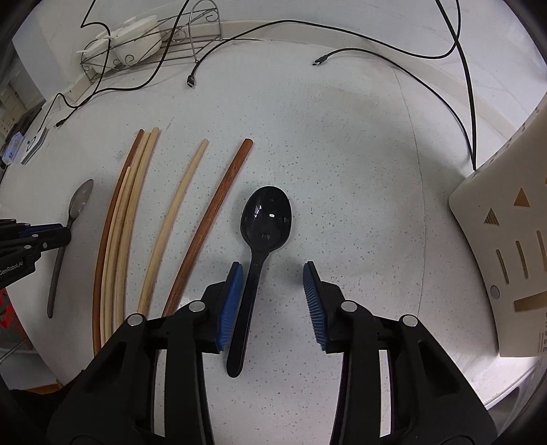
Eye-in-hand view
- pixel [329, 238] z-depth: 139 millimeters
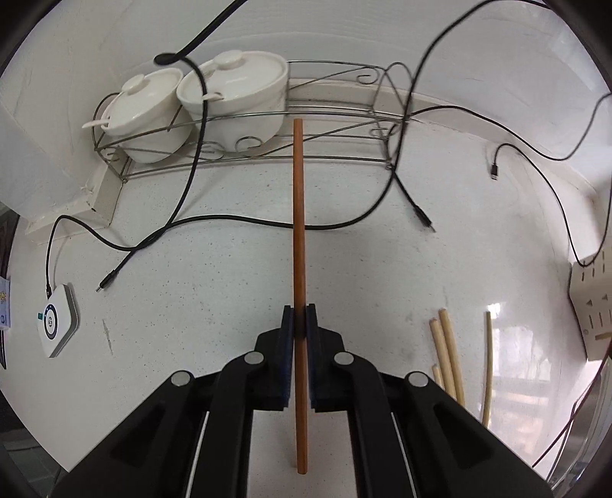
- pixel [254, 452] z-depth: 142 millimeters
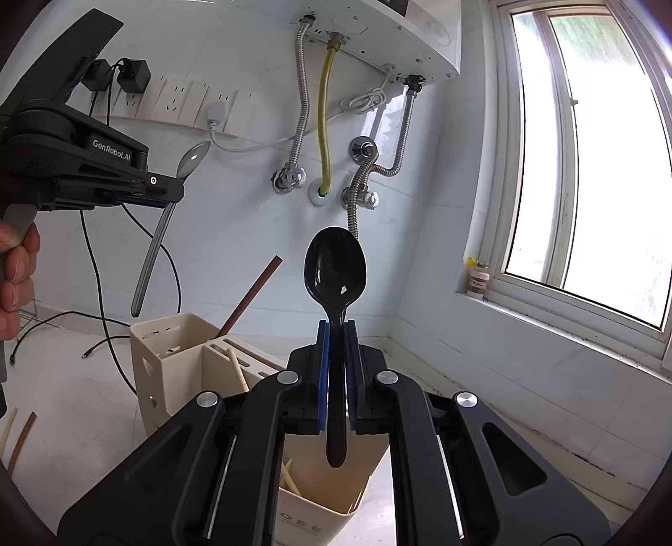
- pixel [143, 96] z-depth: 276 millimeters
